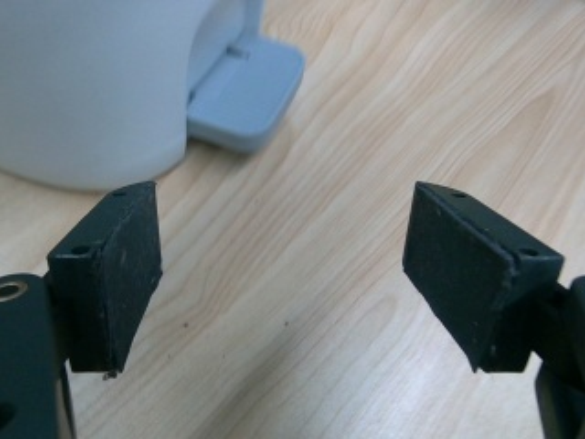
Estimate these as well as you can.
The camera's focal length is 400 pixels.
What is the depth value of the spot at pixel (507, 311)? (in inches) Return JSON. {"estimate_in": 2.9}
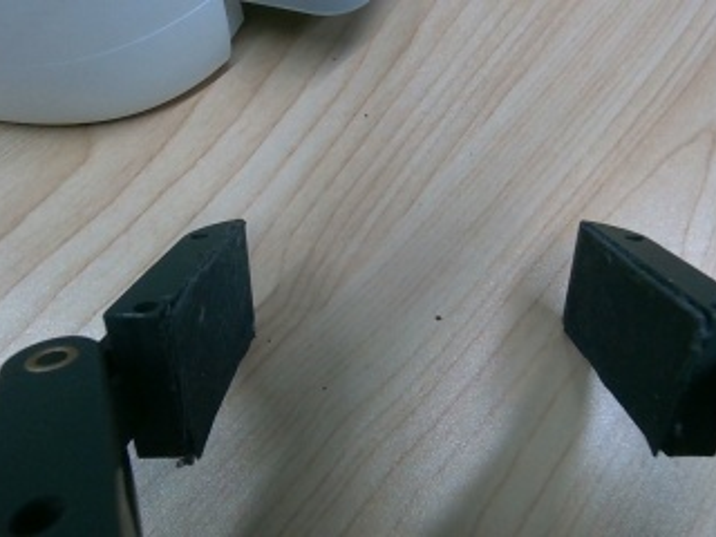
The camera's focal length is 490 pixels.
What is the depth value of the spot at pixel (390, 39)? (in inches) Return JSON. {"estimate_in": 5.6}
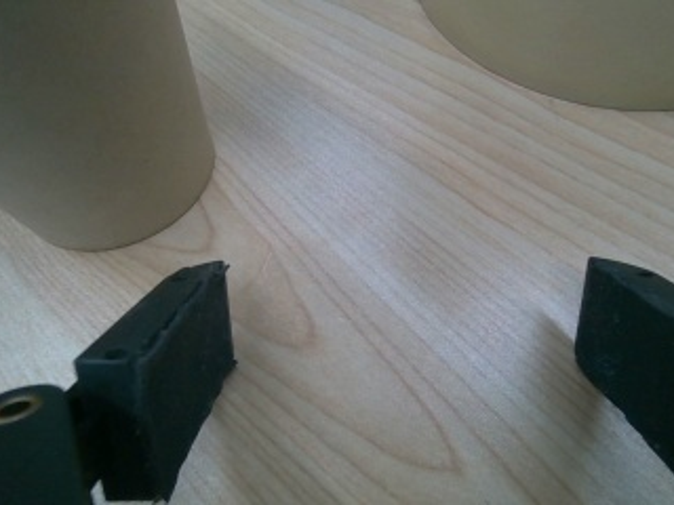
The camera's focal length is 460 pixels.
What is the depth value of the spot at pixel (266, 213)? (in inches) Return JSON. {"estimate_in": 4.8}
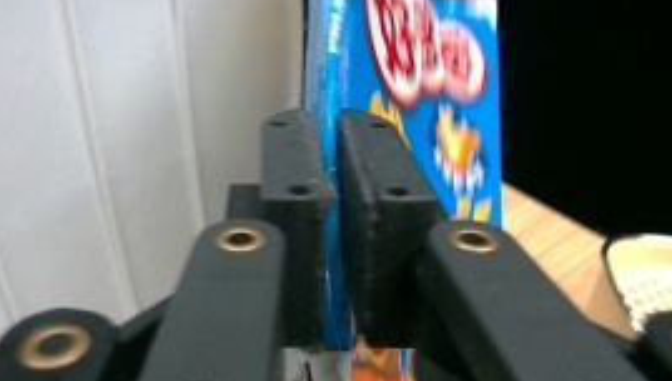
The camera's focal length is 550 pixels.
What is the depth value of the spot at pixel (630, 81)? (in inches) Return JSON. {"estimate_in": 48.0}
